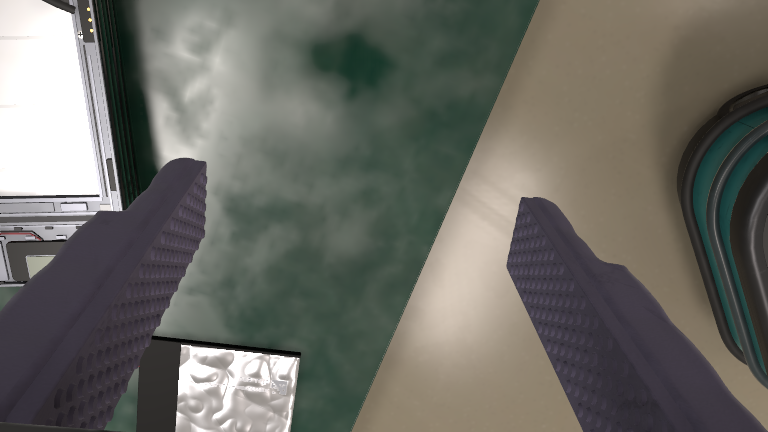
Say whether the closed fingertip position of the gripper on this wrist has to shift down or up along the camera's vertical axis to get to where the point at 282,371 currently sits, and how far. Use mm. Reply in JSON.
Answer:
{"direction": "down", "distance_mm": 80}

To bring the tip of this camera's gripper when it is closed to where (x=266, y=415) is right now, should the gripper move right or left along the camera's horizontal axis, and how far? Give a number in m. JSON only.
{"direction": "left", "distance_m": 0.056}

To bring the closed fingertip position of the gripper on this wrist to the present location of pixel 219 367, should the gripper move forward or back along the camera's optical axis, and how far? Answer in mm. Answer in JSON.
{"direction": "forward", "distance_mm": 147}

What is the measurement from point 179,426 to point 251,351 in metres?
0.06

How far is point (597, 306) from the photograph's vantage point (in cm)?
14.5

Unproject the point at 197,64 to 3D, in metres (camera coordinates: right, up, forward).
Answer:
(-0.082, 0.067, 0.305)

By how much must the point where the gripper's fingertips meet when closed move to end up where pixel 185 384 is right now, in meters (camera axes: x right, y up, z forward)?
(-0.096, -0.087, 0.149)

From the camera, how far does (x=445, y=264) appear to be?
3.835 ft

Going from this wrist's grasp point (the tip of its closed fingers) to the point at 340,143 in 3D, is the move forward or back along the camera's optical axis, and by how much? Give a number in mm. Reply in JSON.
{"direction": "forward", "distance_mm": 112}

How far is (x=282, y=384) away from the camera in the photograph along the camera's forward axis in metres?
0.36

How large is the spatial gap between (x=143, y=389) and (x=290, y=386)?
0.08 m

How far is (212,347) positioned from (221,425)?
0.05 metres

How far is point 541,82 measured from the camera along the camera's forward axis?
1.07 m

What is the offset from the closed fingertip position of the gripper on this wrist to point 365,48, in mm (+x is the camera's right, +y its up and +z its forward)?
(-2, 74, 98)

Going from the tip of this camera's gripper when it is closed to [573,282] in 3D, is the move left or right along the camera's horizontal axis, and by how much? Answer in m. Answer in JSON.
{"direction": "right", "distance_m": 0.050}

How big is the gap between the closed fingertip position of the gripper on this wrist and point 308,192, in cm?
12.4

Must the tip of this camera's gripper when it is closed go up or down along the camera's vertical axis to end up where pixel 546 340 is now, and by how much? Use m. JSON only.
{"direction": "down", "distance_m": 0.031}

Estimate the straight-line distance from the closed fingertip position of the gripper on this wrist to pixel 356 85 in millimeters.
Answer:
119

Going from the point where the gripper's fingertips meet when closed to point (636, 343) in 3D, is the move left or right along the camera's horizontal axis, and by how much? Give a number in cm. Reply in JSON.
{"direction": "right", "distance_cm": 5.4}

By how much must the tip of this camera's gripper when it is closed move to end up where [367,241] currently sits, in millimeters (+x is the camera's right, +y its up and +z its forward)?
(-2, -13, 130)
